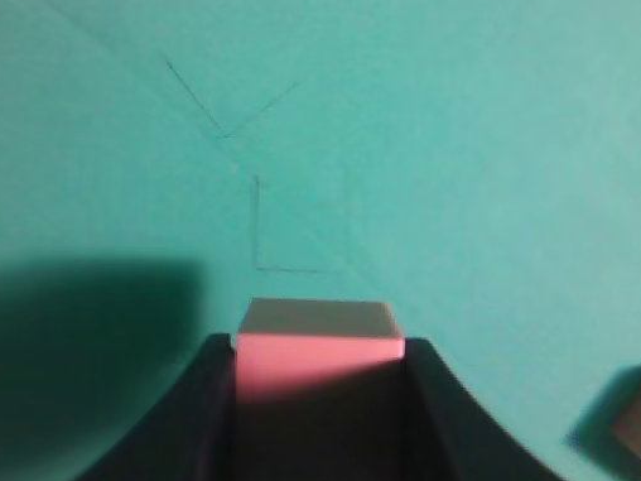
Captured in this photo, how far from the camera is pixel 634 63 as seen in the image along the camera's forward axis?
207 millimetres

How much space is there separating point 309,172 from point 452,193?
49 mm

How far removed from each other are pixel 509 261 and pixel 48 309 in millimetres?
154

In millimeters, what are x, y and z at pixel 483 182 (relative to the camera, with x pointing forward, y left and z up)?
(210, -55, 20)

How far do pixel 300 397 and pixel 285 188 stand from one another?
102mm

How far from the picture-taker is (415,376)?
100 mm

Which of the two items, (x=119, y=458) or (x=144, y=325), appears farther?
(x=144, y=325)

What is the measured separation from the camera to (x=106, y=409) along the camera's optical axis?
21.0 centimetres

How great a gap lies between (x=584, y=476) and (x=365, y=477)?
14.9 cm

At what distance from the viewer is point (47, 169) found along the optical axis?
195 mm

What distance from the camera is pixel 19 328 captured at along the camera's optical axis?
0.670 ft

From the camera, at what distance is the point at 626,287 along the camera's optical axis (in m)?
0.217

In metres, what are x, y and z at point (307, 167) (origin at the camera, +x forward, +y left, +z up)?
(0.203, 0.004, 0.024)

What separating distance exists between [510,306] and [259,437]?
131 mm

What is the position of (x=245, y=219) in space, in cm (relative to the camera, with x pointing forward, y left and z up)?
(20.3, 2.5, 0.7)

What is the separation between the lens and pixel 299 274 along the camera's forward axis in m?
0.209

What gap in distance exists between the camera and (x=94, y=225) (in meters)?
0.199

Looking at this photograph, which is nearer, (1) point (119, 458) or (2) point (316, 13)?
(1) point (119, 458)

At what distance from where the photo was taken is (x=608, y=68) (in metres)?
0.207
